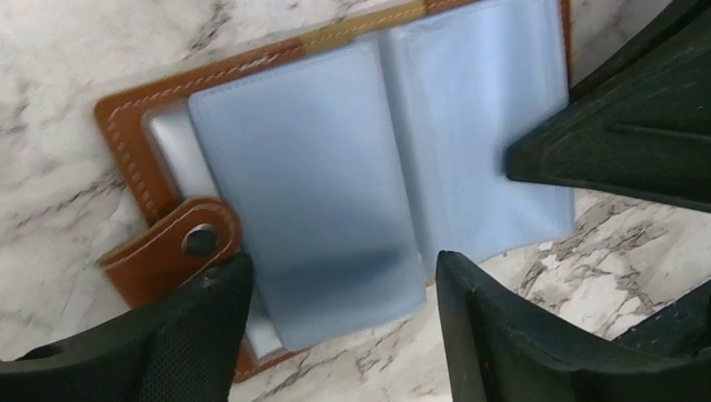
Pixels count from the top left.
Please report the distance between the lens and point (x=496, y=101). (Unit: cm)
About 16.6 cm.
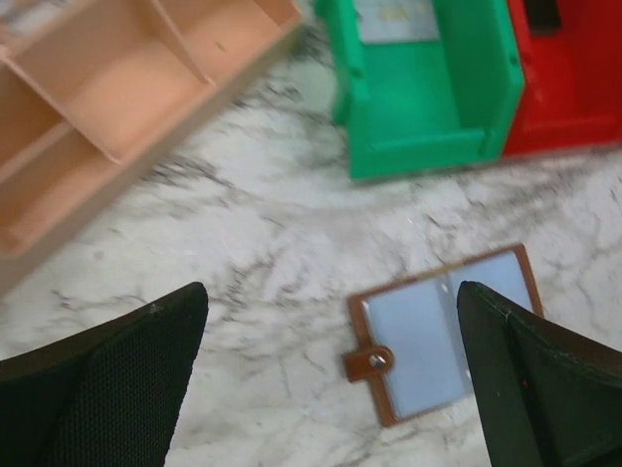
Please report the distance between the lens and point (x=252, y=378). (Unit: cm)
About 31.5 cm.
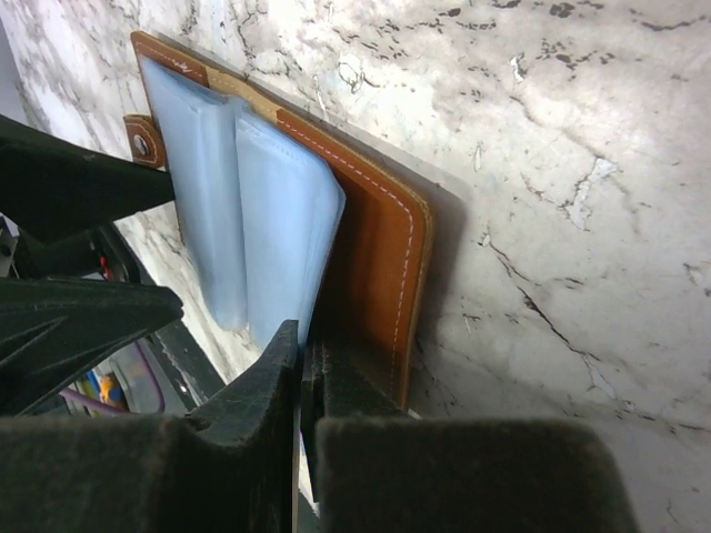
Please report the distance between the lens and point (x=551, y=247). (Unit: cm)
About 8.5 cm.
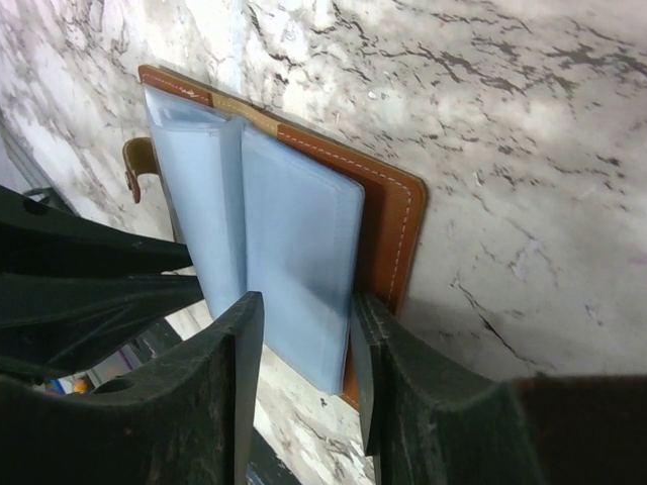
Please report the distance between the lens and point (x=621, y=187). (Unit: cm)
About 8.5 cm.
